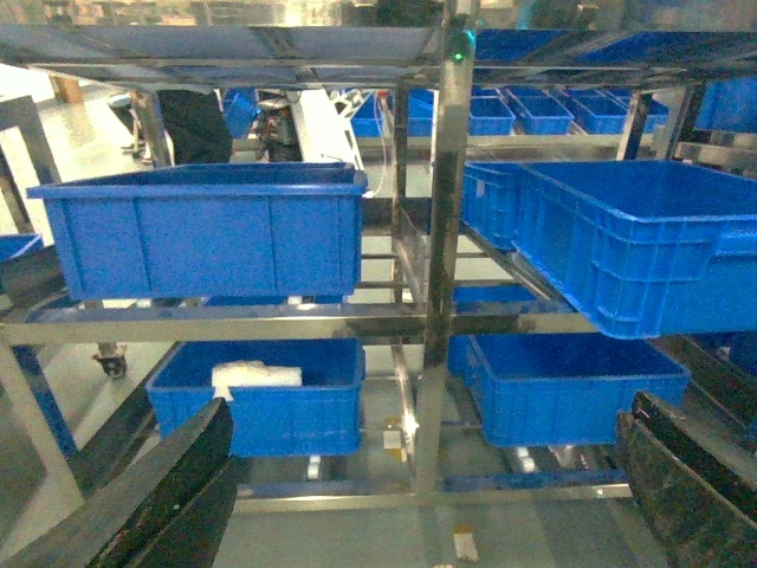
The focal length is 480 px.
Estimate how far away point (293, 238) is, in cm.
71.3
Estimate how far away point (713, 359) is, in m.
1.208
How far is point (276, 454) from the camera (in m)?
0.998
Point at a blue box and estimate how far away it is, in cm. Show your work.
Pixel: (240, 230)
Endpoints: (53, 233), (360, 228)
Size in pixels = √((360 - 53)² + (233 - 228)²) = 307 px
Physical size ≈ 45.1 cm
Depth = focal length × physical size / size in pixels = 480 × 45.1 / 307 = 70.5 cm
